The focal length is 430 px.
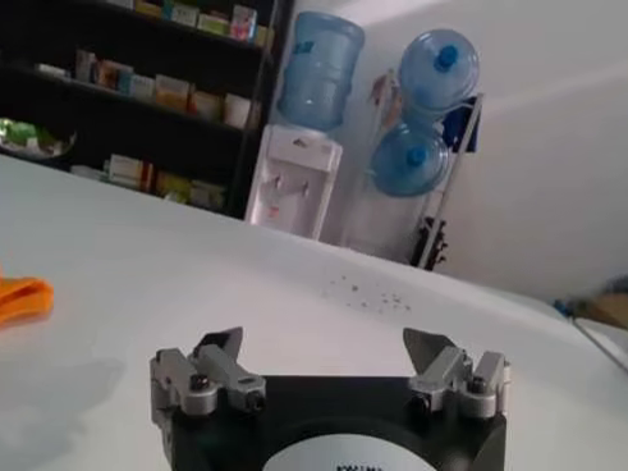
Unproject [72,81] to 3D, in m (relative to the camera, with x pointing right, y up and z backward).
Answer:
(-0.958, 0.610, -1.650)

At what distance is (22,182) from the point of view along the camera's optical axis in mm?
590

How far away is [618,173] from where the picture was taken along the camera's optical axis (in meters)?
1.873

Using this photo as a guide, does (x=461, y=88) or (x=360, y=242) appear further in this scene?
(x=360, y=242)

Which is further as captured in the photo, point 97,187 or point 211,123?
point 211,123

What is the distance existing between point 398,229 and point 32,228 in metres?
1.687

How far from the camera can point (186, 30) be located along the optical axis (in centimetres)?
160.1

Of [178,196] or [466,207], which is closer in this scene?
[178,196]

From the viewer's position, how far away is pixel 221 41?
1.615 metres

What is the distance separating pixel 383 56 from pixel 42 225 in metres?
1.615

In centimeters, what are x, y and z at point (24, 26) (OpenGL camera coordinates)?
(-125.6, 90.7, -180.4)

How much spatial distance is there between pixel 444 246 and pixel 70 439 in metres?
1.728

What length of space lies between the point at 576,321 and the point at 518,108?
4.669 feet

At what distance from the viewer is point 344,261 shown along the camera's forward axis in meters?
0.633

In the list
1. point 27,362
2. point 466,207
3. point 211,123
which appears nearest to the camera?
point 27,362

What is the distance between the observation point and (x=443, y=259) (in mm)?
1934

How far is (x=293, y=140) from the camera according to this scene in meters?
1.529

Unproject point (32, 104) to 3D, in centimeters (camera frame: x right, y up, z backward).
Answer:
(-127.0, 59.1, -187.3)

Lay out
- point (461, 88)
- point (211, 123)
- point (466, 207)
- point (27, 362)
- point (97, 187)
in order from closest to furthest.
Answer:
point (27, 362)
point (97, 187)
point (461, 88)
point (211, 123)
point (466, 207)

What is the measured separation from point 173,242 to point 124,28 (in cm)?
166.5

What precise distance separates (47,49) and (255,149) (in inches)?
40.42

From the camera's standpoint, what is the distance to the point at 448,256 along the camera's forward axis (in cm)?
201.8

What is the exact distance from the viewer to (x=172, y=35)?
178.4cm
